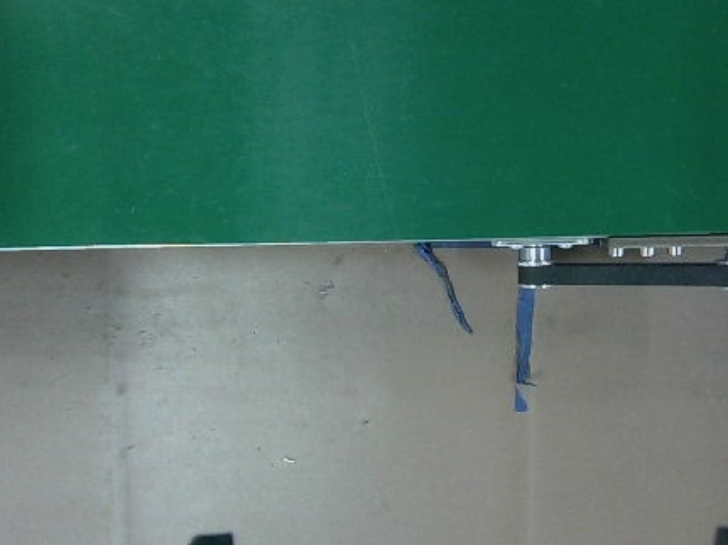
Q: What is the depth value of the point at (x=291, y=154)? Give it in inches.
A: 15.6
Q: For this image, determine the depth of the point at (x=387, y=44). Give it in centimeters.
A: 38.6
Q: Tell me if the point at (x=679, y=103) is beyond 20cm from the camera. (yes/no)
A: yes
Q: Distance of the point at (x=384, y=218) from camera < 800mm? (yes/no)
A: yes
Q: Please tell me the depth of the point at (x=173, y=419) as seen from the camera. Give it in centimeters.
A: 48.9
